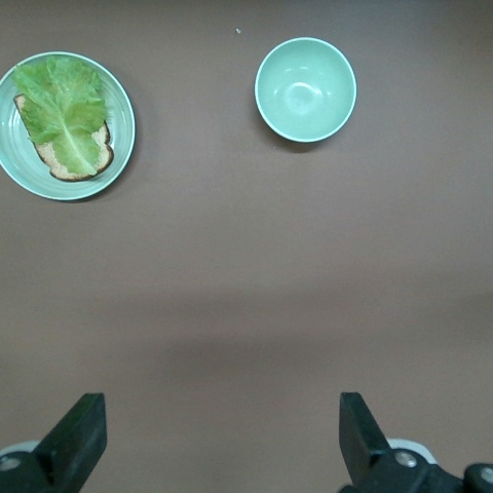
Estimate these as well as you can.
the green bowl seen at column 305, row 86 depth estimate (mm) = 558
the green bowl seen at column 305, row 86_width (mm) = 133
